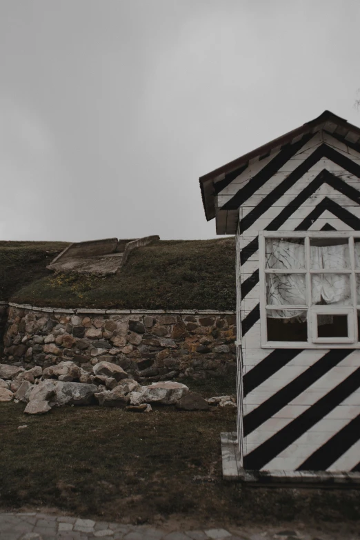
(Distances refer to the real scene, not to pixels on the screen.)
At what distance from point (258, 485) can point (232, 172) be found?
3541 millimetres

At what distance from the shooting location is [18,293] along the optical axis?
14258 millimetres

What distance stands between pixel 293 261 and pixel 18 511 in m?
3.79

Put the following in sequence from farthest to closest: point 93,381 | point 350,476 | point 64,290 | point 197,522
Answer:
1. point 64,290
2. point 93,381
3. point 350,476
4. point 197,522

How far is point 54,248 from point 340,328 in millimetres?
15848

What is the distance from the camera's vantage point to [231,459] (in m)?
4.98

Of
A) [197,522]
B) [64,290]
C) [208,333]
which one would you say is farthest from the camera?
[64,290]

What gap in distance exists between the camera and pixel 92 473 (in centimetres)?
479

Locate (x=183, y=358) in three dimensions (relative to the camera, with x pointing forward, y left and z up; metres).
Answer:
(10.80, -0.10, -2.28)

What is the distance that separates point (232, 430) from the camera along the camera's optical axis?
6.72m

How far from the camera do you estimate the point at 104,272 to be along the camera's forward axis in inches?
557

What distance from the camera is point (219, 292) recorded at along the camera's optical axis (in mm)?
11836

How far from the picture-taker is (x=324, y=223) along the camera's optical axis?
496 cm

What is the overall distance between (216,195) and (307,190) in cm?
108

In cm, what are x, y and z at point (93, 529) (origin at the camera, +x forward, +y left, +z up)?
(357, 73, -220)

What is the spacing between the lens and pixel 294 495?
416cm

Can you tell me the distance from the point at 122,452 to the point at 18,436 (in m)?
1.73

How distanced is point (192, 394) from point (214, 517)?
4.45 metres

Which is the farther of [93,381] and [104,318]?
[104,318]

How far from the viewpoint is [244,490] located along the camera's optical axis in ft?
14.1

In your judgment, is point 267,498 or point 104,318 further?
point 104,318

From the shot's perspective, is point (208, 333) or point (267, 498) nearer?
point (267, 498)

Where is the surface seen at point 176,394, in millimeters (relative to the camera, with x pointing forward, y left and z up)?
(8297, 61, -2460)
